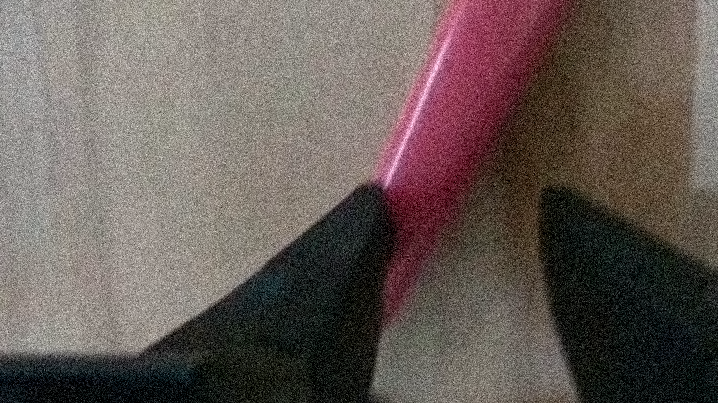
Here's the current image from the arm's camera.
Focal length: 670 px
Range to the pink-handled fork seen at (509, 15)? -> Estimated at 4 inches.
